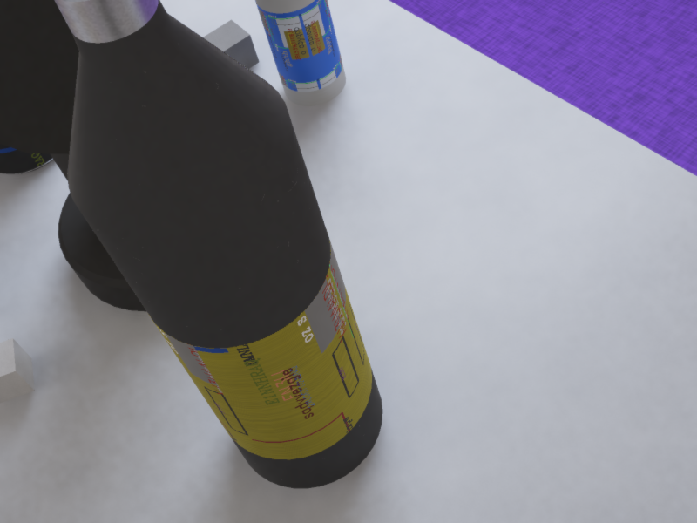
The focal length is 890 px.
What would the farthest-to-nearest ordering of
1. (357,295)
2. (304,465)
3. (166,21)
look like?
(357,295)
(304,465)
(166,21)

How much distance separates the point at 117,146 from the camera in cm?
29.9

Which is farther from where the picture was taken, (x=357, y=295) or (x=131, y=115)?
(x=357, y=295)

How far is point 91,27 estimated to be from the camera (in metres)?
0.274

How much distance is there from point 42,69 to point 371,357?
0.809ft

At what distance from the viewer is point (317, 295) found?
380 mm

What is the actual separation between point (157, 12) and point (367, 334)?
0.300 metres

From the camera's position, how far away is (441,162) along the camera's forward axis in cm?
62.0

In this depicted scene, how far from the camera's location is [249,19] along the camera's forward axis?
755 mm

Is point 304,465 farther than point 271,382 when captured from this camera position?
Yes

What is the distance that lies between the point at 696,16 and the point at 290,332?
70.50 inches

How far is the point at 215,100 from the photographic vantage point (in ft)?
0.993

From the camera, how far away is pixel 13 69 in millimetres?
430

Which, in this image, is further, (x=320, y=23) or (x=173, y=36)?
(x=320, y=23)

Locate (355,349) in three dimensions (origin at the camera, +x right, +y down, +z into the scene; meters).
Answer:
(0.004, 0.044, 0.442)

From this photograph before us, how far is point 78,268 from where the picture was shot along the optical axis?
0.578 m

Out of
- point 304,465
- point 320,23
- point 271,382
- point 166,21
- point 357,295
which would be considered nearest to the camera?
point 166,21

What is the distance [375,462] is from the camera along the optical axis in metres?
0.497

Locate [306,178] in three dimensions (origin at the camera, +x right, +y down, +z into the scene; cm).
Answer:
(-1.7, -3.3, 35.2)

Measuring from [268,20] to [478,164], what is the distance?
0.178 meters

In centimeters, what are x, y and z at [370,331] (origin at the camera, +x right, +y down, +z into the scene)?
(1.4, 4.3, 54.8)

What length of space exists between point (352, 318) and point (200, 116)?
16.4 centimetres

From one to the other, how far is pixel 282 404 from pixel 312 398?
0.015m
